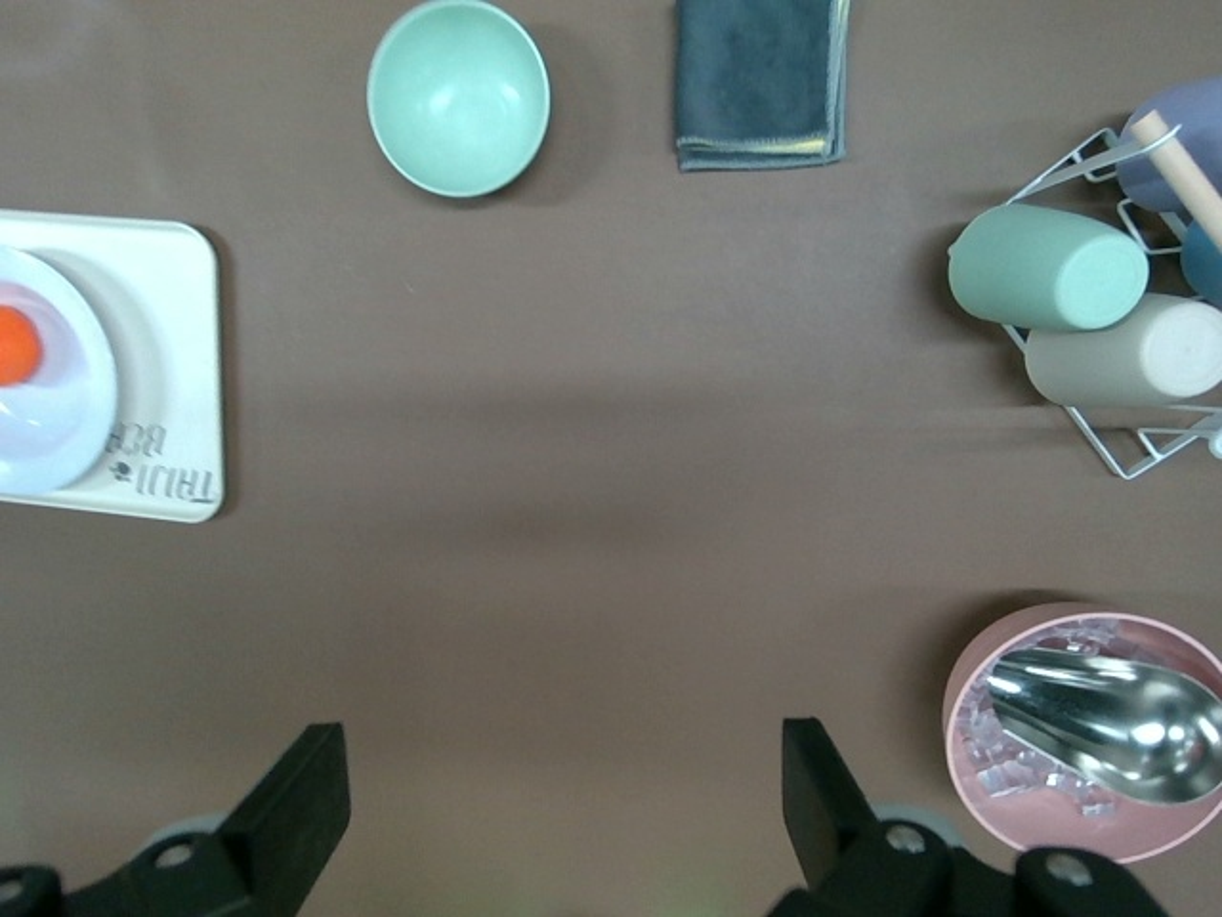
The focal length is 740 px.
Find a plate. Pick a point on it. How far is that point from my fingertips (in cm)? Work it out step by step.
Where the fingertips would meet: at (566, 730), depth: about 16.4 cm
Plate: at (67, 411), depth: about 67.9 cm
Forward = object depth - fingertip depth = 67.9 - 16.4 = 51.5 cm
Right of the fingertips: about -49.7 cm
Down from the fingertips: about -10.6 cm
Distance = sqrt(forward^2 + right^2 + down^2) = sqrt(51.5^2 + (-49.7)^2 + (-10.6)^2) = 72.4 cm
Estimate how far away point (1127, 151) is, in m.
0.404
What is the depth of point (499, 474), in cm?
63.7
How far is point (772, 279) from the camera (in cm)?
57.7
